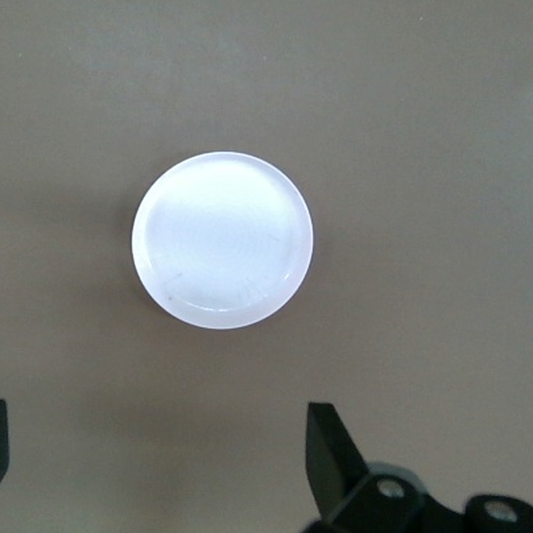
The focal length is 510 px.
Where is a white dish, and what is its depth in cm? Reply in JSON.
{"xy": [223, 226], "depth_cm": 53.2}
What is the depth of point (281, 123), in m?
0.517
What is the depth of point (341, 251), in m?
0.544
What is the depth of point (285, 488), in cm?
59.9
